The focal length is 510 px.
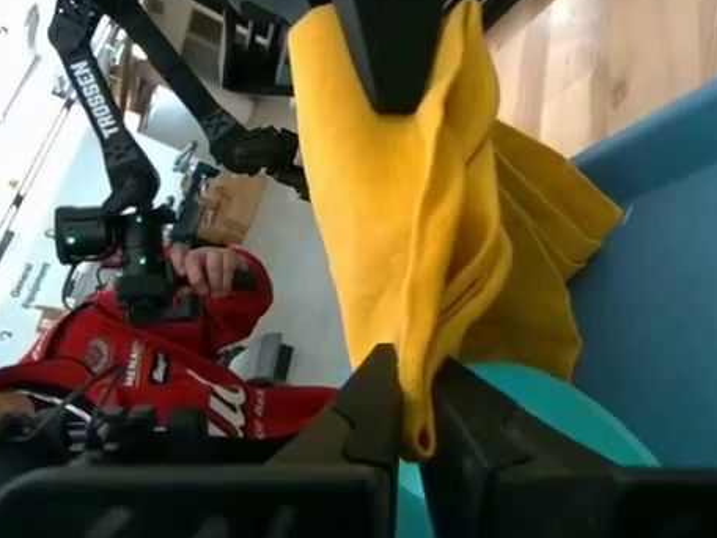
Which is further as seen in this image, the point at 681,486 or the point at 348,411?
the point at 348,411

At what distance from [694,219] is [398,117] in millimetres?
143

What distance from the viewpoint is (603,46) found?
0.282 m

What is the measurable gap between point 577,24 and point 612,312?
0.195m

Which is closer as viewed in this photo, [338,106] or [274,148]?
[338,106]

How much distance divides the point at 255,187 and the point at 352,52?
5839 millimetres

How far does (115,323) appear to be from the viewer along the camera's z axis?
77.3 centimetres

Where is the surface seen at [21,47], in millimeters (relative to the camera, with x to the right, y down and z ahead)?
(-2895, -1895, 4313)

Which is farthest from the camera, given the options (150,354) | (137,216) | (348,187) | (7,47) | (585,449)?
(7,47)

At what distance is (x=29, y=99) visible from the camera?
4.434 meters

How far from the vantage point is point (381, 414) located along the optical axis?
7.1cm

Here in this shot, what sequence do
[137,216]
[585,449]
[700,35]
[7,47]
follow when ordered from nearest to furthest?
1. [585,449]
2. [700,35]
3. [137,216]
4. [7,47]

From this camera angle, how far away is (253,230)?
5407 mm

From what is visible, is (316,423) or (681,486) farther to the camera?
(316,423)

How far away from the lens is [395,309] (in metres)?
0.107

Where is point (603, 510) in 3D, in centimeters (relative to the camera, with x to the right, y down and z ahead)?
(1.8, 1.8, 3.7)

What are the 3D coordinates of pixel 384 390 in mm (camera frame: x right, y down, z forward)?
(4, 19, 80)

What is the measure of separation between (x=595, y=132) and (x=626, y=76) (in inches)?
1.20

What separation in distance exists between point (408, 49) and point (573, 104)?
0.676ft

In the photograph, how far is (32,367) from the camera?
690mm

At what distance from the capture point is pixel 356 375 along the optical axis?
0.088 m

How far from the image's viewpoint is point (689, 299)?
7.29 inches
